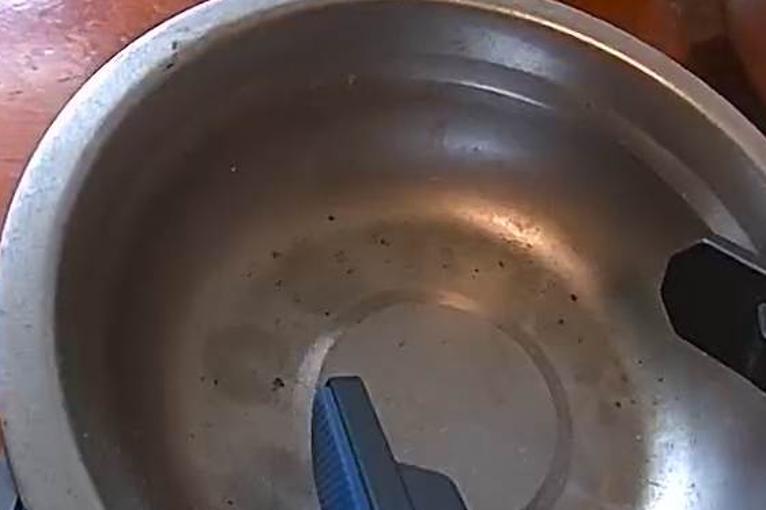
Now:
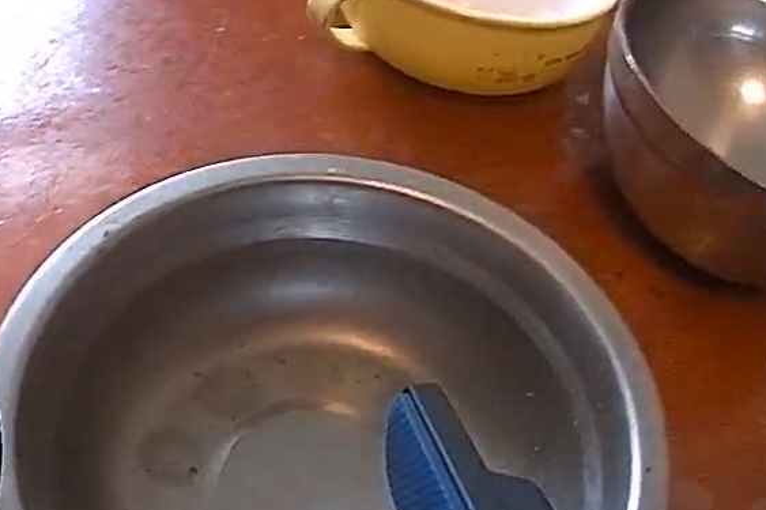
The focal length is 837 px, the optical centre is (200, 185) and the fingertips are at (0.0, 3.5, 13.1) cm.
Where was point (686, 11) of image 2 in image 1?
out of view
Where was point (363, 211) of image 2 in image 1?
[487, 46]
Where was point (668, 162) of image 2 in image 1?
out of view
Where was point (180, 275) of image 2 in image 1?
[260, 117]
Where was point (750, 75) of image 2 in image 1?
out of view
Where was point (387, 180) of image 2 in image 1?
[519, 7]
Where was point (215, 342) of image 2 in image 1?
[300, 212]
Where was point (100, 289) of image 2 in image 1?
[163, 121]
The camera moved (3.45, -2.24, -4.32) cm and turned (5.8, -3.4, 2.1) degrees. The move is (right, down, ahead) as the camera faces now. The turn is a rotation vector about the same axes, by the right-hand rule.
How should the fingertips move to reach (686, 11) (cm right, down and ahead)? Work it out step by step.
Same point in image 1: out of view, so can't triangulate
Estimated depth ≈ 25.1 cm
Right of the camera ≈ 16.9 cm
Down from the camera ≈ -6.1 cm
From the fingertips = (right, down, depth) - fingertips = (16.9, -6.1, 25.1) - (0.0, 3.5, 13.1) = (16.9, -9.6, 12.0) cm
Would closing now pinch that exact spot? no
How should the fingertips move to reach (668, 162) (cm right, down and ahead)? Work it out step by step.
Same point in image 1: out of view, so can't triangulate
Estimated depth ≈ 20.6 cm
Right of the camera ≈ 13.0 cm
Down from the camera ≈ -0.7 cm
From the fingertips = (right, down, depth) - fingertips = (13.0, -0.7, 20.6) - (0.0, 3.5, 13.1) = (13.0, -4.2, 7.5) cm
Would closing now pinch that exact spot? no
